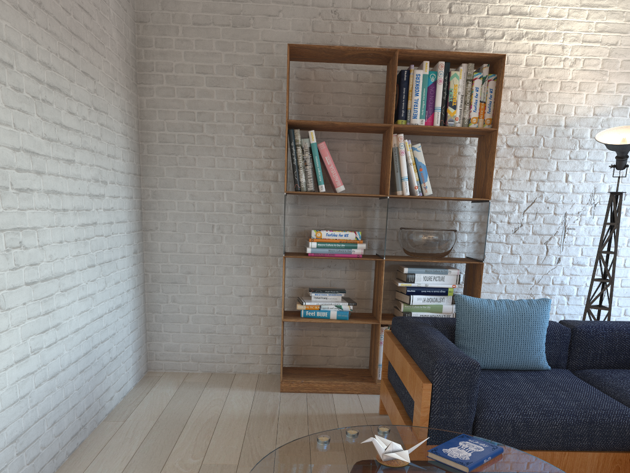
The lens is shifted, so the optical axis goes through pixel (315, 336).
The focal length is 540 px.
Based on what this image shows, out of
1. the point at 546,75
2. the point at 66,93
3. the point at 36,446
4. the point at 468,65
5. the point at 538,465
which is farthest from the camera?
the point at 546,75

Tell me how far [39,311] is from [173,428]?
1.03 metres

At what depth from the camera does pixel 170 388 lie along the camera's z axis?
3672 millimetres

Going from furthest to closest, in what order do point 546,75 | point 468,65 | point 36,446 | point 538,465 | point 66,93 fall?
point 546,75, point 468,65, point 66,93, point 36,446, point 538,465

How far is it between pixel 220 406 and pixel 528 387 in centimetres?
182

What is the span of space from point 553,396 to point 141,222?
2.85m

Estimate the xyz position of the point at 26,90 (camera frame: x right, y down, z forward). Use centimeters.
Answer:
(-115, -98, 213)

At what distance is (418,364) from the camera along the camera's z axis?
2.48m

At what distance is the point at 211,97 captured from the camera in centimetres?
362

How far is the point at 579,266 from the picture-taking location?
13.0 feet

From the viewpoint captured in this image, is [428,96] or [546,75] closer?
[428,96]

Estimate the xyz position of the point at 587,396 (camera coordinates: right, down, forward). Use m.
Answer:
(1.27, 0.28, 2.50)

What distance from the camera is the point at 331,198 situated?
3.80 m

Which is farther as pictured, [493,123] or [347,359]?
[347,359]

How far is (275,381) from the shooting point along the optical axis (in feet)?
12.8

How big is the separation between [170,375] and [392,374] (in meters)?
1.77

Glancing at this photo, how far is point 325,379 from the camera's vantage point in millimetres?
3738

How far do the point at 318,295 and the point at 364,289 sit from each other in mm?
448

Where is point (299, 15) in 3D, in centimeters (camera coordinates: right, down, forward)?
(-10, -211, 352)

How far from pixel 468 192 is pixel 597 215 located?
969 millimetres

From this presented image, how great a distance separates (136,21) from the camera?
3.50 metres

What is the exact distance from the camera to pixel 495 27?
141 inches
